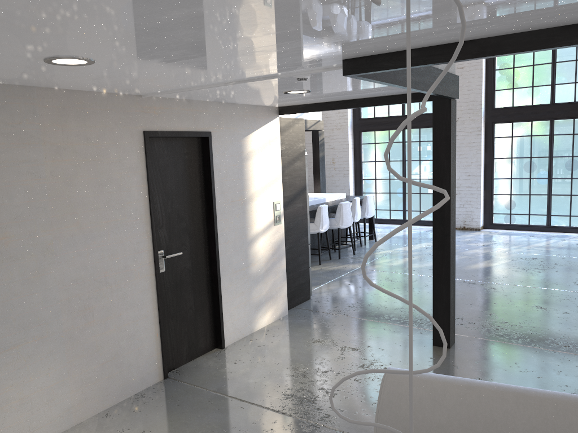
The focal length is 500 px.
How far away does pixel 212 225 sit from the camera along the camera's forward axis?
454 centimetres

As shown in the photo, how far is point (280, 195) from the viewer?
540 cm

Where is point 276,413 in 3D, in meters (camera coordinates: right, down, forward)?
(-0.09, 1.33, 3.51)

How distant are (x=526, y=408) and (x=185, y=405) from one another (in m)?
2.46

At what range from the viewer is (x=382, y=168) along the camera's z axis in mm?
11840

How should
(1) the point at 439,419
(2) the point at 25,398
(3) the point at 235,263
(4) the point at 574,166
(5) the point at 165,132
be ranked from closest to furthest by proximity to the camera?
(1) the point at 439,419 → (2) the point at 25,398 → (5) the point at 165,132 → (3) the point at 235,263 → (4) the point at 574,166

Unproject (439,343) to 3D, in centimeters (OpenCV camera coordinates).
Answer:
(136, 108, 454)

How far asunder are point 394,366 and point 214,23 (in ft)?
10.7

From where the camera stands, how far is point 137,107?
3781mm

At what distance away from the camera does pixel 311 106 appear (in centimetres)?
507

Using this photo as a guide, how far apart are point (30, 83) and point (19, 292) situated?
1276 mm

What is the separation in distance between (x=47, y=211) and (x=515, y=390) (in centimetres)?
286

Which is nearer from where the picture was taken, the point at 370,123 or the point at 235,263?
the point at 235,263

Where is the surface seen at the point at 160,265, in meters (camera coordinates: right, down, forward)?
(-1.06, 0.34, 4.10)

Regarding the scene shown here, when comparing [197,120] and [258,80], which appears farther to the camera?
[197,120]

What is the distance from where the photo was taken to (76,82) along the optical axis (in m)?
3.02

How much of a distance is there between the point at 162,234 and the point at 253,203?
1.17 meters

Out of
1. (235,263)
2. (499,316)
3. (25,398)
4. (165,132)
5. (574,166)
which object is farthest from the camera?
(574,166)

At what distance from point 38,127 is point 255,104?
224 cm

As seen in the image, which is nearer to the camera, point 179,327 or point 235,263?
point 179,327

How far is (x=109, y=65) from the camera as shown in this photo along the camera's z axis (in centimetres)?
253

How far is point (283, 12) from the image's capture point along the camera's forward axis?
5.58 ft

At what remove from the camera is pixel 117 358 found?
3731mm
